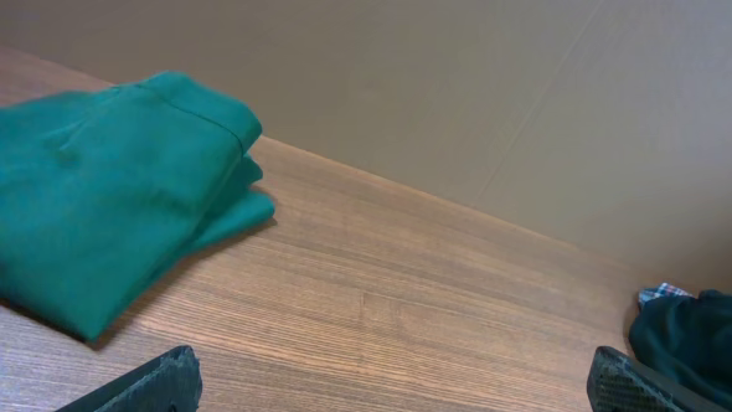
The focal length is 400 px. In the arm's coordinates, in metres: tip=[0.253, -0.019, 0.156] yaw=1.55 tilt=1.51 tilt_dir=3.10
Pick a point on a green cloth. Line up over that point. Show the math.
Green cloth: at (128, 171)
Going straight down, the gripper lands: below the image
Gap right in the image ≈ -0.171 m
Gap up in the image ≈ 0.211 m
Image right, in the arm's axes = (cos(yaw), sin(yaw)) = (cos(1.55), sin(1.55)) = (0.021, 1.000)
Image up, in the arm's axes = (-sin(yaw), cos(yaw)) = (-1.000, 0.021)
Move = gap right × image right + gap up × image up = -0.171 × (0.021, 1.000) + 0.211 × (-1.000, 0.021) = (-0.215, -0.167) m
Goal = tip + move = (0.253, -0.019) + (-0.215, -0.167) = (0.038, -0.186) m
Length of the move = √((-0.215)² + (-0.167)²) = 0.272 m
Lined up before moving (within 0.02 m)? 0.272 ≥ 0.02, so no
